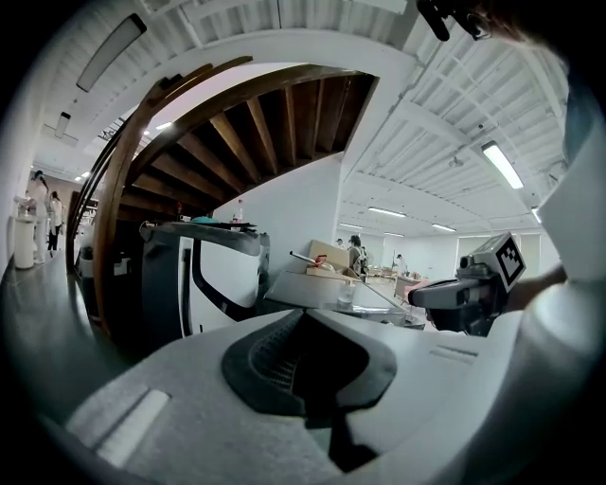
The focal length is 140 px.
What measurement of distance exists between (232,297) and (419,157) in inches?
113.17

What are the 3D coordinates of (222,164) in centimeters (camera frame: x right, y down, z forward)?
(-84.7, -80.6, 131.1)

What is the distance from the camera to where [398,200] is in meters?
3.408

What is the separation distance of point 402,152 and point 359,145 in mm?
808

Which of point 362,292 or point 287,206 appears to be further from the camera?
point 287,206

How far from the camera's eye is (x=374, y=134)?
4.316 feet

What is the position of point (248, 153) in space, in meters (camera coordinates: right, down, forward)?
(-0.593, -0.948, 1.387)

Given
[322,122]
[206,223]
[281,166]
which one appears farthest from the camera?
[281,166]

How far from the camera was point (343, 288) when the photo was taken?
0.598m

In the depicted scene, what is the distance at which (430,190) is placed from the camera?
99.13 inches

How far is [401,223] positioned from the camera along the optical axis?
495.8 centimetres

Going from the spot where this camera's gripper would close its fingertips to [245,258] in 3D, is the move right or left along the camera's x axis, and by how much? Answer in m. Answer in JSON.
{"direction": "left", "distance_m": 0.295}

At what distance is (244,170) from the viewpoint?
1524 millimetres

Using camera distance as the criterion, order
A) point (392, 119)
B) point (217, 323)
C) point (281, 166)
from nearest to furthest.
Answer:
point (217, 323) → point (392, 119) → point (281, 166)

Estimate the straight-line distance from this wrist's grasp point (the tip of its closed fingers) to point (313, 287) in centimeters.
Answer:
66.0

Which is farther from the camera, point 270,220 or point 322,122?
point 270,220

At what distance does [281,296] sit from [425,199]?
4.141 meters

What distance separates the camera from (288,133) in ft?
3.993

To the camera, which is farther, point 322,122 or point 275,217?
point 275,217

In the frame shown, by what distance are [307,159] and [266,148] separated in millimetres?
782

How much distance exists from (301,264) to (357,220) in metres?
4.016

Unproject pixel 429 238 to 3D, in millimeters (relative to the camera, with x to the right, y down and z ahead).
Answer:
(5338, -59, 4844)

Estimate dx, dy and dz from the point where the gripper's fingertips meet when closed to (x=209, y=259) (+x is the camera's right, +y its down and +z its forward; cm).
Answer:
(-44.8, 3.9, 49.9)

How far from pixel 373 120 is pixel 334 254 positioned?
1.664 m

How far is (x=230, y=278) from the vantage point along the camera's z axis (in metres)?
0.648

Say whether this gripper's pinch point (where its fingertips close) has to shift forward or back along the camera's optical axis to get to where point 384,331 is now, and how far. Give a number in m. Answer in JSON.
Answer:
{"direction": "back", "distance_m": 0.049}

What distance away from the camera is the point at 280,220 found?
6.447 feet
